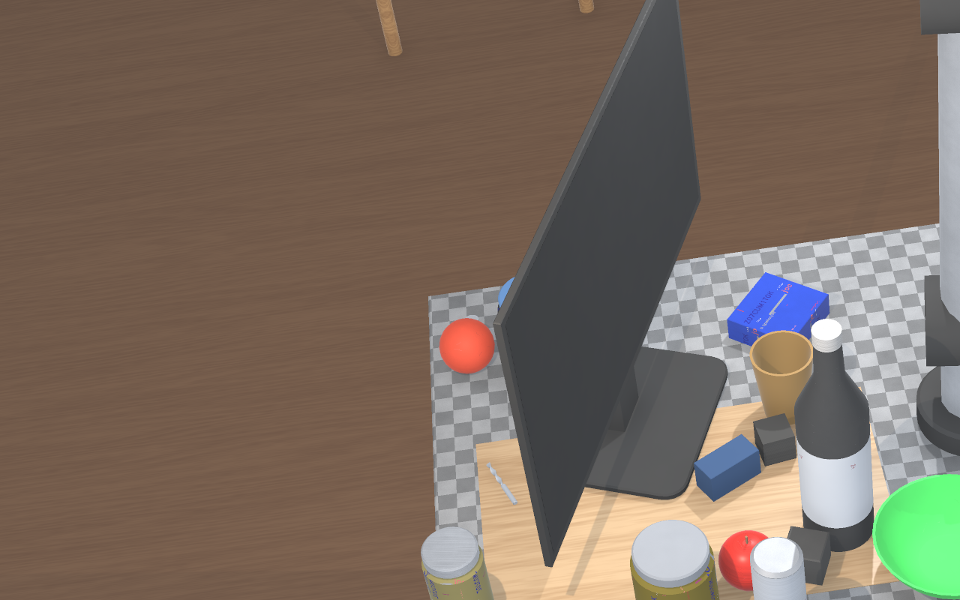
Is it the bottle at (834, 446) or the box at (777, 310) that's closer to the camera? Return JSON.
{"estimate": "bottle"}
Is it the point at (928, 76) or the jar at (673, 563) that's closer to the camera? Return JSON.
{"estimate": "jar at (673, 563)"}
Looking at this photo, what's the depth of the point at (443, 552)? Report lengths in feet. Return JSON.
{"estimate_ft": 7.1}
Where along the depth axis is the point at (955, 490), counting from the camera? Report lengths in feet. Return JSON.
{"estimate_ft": 7.4}
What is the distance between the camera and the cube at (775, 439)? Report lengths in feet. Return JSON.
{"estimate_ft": 7.7}
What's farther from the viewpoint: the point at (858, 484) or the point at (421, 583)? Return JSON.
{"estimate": "point at (421, 583)"}
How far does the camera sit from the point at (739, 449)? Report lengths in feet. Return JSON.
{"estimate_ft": 7.7}
